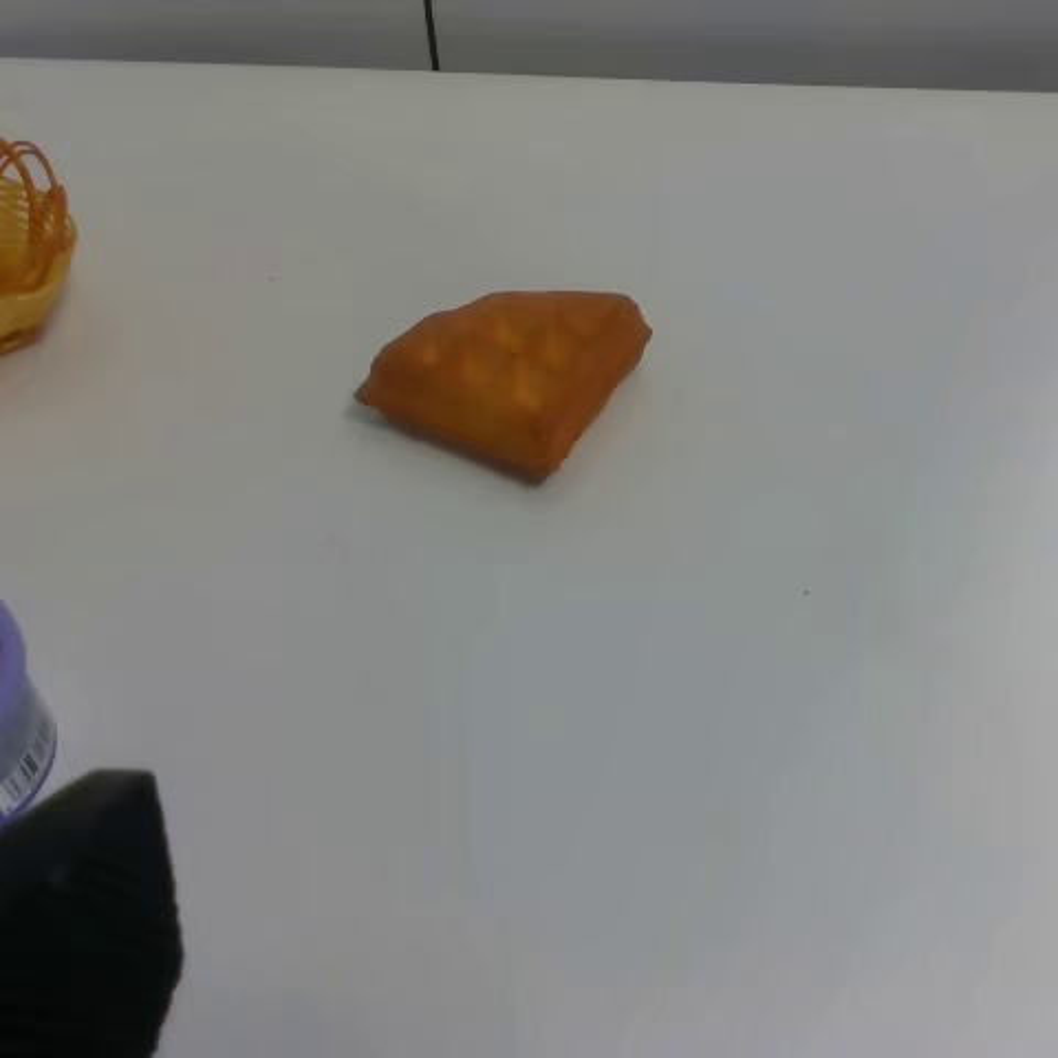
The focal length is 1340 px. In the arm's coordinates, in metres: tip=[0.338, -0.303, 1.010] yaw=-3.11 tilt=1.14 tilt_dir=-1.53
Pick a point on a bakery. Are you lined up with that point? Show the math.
Bakery: at (510, 382)
Going straight down, the gripper lands: below the image
Offset right in the image ≈ -0.070 m
Offset up in the image ≈ 0.316 m
Image right, in the arm's axes = (cos(yaw), sin(yaw)) = (cos(-3.11), sin(-3.11)) = (-1.000, -0.032)
Image up, in the arm's axes = (-sin(yaw), cos(yaw)) = (0.032, -1.000)
Move = offset right × image right + offset up × image up = -0.070 × (-1.000, -0.032) + 0.316 × (0.032, -1.000) = (0.080, -0.314) m
New position = tip + move = (0.338, -0.303) + (0.080, -0.314) = (0.418, -0.617) m
Length of the move = √(0.080² + (-0.314)²) = 0.324 m
Lined up (within 0.02 m)? 0.324 ≥ 0.02, so no
